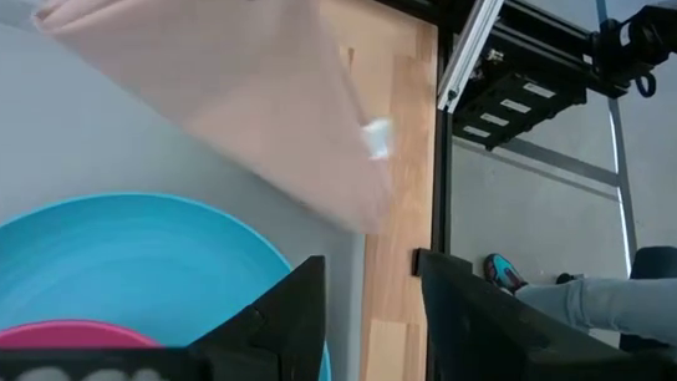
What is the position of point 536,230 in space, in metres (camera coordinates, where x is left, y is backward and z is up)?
(-0.769, -1.541, -0.157)

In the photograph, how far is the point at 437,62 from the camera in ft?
1.486

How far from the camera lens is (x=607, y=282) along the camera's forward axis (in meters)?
0.965

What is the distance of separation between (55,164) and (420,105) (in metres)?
0.325

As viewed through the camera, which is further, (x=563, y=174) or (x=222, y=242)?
(x=563, y=174)

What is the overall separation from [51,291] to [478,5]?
0.431m

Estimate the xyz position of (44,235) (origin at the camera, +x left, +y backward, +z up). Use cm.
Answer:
(18.4, -25.0, -2.8)

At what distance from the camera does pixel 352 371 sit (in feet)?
0.992

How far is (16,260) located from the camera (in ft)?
0.808

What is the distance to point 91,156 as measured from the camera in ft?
0.961

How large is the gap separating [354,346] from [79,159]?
245 mm

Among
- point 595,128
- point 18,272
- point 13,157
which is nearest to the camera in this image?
point 18,272

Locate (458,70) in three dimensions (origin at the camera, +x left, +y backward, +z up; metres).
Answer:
(-0.124, -0.417, 0.124)

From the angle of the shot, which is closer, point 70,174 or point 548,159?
point 70,174

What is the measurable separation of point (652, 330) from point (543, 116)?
61.3 centimetres

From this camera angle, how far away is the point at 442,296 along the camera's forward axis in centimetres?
8.9

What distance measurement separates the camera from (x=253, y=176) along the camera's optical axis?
33.0cm

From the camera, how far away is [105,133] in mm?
300

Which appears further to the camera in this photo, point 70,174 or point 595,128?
point 595,128

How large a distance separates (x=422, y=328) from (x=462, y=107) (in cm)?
36.5

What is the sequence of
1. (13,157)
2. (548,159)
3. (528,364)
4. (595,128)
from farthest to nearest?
1. (595,128)
2. (548,159)
3. (13,157)
4. (528,364)

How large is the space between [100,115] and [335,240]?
8.05 inches

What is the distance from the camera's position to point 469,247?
1.407m
